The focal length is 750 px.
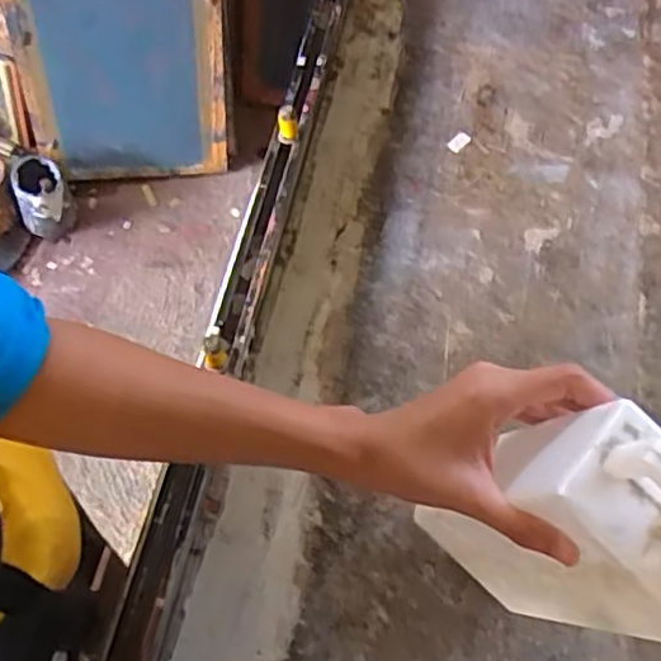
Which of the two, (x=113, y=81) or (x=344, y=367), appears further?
(x=113, y=81)

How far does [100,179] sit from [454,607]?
1.292 metres

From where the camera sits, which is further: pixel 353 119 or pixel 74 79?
pixel 74 79

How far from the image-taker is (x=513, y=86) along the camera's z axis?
0.687 m

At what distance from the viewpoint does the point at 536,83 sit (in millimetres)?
692

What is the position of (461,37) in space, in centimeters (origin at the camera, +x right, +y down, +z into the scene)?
(12.8, -28.7, 72.2)

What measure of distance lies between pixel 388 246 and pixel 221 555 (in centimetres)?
27.0

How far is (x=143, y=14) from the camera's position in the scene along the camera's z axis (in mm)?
1295

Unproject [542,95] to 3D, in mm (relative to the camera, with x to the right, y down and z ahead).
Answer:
(196, -217, 683)

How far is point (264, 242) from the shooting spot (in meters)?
0.581

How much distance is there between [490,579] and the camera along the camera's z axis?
1.509 ft

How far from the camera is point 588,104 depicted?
0.682m

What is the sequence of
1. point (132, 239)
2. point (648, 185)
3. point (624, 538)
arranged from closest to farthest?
point (624, 538)
point (648, 185)
point (132, 239)

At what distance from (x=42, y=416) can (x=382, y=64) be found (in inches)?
18.29

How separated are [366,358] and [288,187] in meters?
0.155

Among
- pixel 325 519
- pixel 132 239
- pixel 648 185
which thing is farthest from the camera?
pixel 132 239

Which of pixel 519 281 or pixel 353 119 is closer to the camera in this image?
pixel 519 281

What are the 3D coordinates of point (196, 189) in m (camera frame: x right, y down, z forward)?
(-0.281, -0.295, 1.568)

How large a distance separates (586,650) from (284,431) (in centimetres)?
25.9

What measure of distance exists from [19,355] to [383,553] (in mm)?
270

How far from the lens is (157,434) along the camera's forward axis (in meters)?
0.396

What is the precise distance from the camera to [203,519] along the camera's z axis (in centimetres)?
52.2

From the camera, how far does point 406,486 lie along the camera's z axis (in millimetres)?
369
